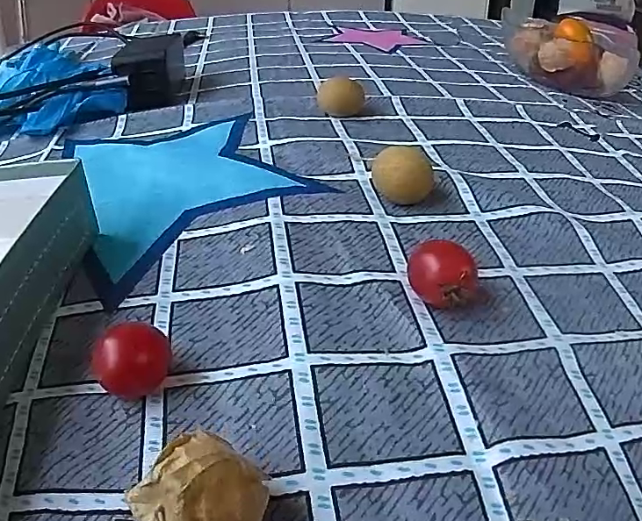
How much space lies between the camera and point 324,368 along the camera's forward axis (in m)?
0.152

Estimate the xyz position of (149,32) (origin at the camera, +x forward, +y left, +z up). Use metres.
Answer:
(0.540, 0.183, 0.260)

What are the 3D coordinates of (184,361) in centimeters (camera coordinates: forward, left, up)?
(15.6, 4.1, -2.9)

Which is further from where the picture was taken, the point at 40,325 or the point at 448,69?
the point at 448,69

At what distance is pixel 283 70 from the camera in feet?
1.294

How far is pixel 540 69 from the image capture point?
40.4 centimetres

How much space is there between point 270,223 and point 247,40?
336 millimetres

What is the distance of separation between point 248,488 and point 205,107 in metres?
0.271

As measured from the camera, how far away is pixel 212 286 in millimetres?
186

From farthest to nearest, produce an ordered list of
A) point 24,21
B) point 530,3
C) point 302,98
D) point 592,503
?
point 530,3 → point 24,21 → point 302,98 → point 592,503

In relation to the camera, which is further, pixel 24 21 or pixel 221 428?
pixel 24 21

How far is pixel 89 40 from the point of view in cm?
53.9

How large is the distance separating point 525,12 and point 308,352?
1.674 m

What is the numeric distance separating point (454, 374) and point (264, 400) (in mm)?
55

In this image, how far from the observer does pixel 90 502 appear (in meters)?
0.117

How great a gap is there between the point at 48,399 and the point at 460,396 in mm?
121

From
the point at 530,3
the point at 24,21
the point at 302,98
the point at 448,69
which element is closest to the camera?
the point at 302,98

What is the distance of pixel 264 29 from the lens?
52.6cm

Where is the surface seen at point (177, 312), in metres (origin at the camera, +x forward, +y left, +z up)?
(0.174, 0.047, -0.016)

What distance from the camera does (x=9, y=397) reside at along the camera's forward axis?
14.4 cm

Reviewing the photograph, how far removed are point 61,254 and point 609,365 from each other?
0.193m

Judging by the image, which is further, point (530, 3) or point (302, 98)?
point (530, 3)

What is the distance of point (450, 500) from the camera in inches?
4.65
